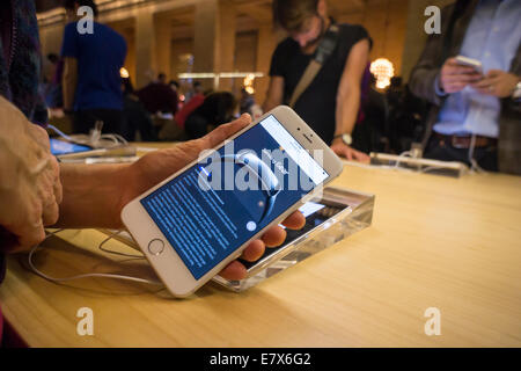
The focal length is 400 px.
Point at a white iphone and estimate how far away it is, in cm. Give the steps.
Pixel: (228, 198)
Endpoints: (147, 256), (316, 136)
Span in the image = √((316 − 147)² + (256 − 136)²) = 207 px
True span ≈ 14.1 cm
Depth = focal length × true span ÷ span in the image = 400 × 14.1 ÷ 207 = 27.2 cm
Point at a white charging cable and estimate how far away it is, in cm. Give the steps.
Pixel: (83, 275)
Endpoints: (28, 260), (162, 284)
Span in the image = √((162 − 28)² + (284 − 260)²) = 136 px
True span ≈ 9.0 cm
Depth = focal length × true span ÷ span in the image = 400 × 9.0 ÷ 136 = 26.5 cm
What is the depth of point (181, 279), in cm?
24.1
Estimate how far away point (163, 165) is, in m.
0.31
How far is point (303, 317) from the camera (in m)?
0.23
